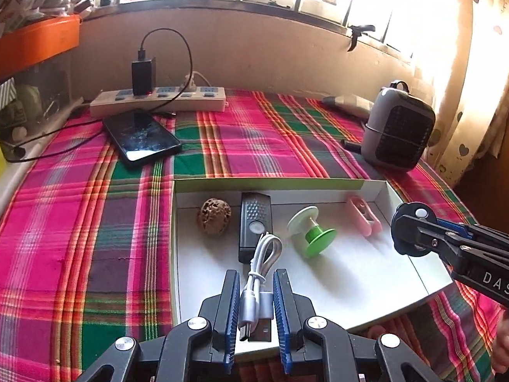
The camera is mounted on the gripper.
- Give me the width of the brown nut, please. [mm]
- 26 millimeters
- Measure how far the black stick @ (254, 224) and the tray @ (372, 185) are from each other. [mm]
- 158 millimeters
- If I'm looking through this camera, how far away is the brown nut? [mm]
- 190 millimeters
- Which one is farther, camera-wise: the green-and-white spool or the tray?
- The tray
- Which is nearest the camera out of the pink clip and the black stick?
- The black stick
